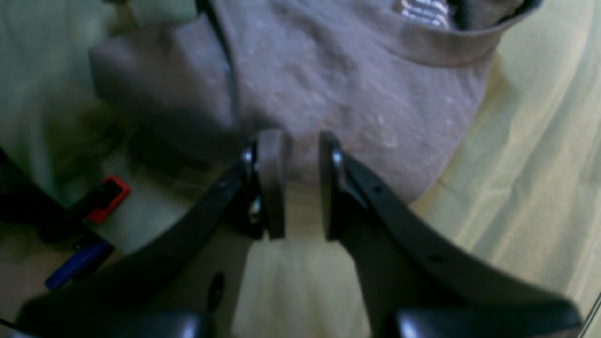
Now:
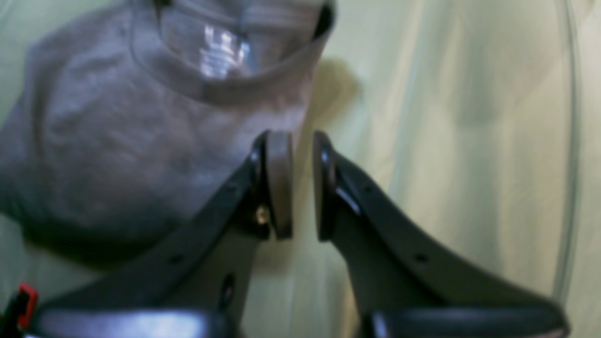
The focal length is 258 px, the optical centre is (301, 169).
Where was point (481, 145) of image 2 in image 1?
[589, 210]
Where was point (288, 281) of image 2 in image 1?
hidden
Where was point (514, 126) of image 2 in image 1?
out of view
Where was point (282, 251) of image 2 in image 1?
hidden
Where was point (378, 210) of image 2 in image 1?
on the gripper
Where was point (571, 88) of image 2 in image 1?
out of view
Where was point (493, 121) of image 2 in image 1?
out of view
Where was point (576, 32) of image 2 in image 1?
out of view
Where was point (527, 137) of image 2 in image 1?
out of view
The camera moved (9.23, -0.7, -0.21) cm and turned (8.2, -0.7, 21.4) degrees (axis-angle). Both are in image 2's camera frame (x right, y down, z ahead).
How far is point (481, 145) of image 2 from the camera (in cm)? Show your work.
Same point in image 1: (589, 210)
Lens distortion: too large to triangulate
Depth by eye ≈ 19.9 cm
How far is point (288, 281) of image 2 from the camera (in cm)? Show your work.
Same point in image 1: hidden, so can't triangulate
Depth by eye ≈ 17.5 cm
